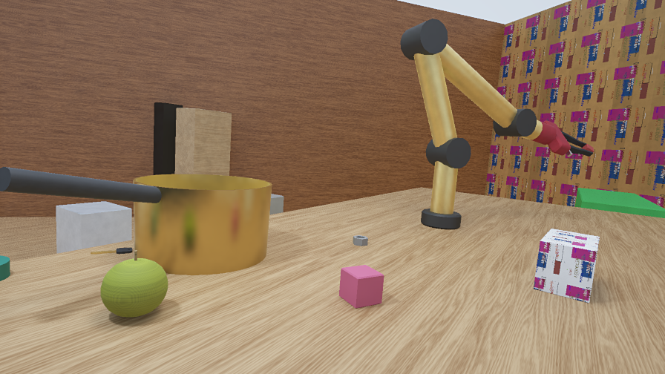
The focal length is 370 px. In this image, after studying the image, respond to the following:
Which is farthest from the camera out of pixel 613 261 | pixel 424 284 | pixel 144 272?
pixel 613 261

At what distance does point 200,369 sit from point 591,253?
1.604ft

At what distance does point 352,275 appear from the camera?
1.411 feet

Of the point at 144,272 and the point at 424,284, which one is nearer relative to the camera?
the point at 144,272

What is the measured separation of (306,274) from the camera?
1.713 feet

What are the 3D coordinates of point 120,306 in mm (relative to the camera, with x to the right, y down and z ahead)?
(-199, 112, 347)

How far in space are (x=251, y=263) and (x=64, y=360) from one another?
0.26 metres

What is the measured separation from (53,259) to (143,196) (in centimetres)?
18.9

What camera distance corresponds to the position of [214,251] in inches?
19.48

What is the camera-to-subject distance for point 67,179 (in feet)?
1.20

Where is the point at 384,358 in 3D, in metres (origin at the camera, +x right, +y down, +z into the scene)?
(0.046, 0.153, 0.329)

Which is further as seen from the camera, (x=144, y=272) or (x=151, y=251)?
(x=151, y=251)

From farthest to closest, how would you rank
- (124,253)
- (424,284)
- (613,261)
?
(613,261), (124,253), (424,284)

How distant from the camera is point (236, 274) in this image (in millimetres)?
506

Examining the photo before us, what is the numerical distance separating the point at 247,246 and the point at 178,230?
0.10 metres

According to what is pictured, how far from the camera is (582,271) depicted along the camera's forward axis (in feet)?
1.62

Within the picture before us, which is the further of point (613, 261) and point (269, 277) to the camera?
point (613, 261)

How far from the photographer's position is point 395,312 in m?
0.42

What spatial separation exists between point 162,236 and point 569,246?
0.54 meters

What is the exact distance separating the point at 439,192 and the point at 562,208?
0.82 m

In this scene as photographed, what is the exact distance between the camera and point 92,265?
50.1 centimetres

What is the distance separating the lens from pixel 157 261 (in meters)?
0.49

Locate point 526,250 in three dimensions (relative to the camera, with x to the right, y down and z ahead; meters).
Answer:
(0.392, 0.128, 0.748)
